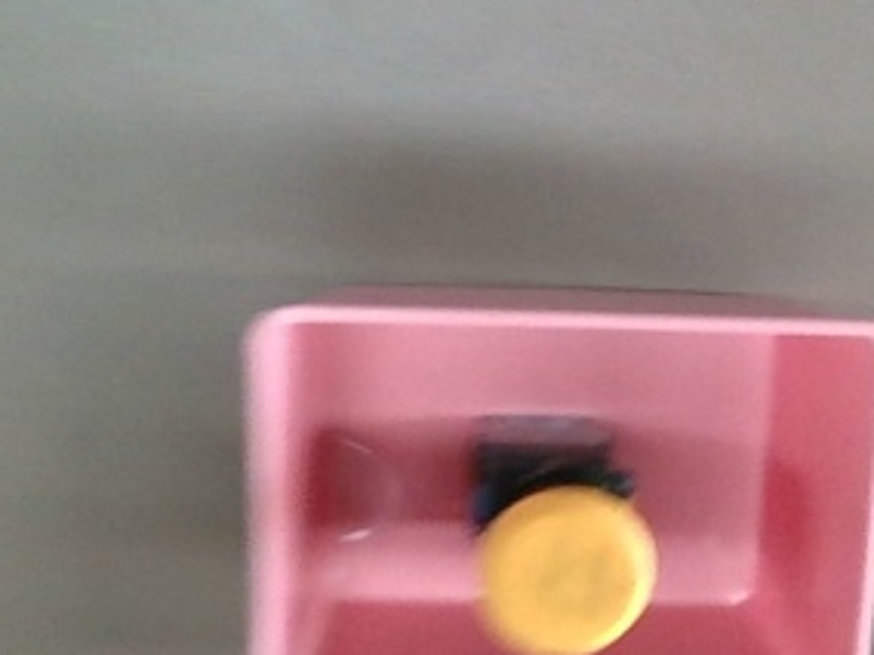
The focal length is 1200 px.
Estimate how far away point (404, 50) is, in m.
0.318
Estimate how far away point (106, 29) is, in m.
0.314
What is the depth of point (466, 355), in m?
0.330
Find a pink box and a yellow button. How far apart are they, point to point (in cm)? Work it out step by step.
Pink box: at (749, 410), depth: about 33.6 cm
Yellow button: at (564, 558), depth: about 26.1 cm
Difference in the image plane: about 6.1 cm
Depth difference = 33.6 - 26.1 = 7.5 cm
Straight-line distance = sqrt(difference in the image plane^2 + depth difference^2) = sqrt(6.1^2 + 7.5^2) = 9.7 cm
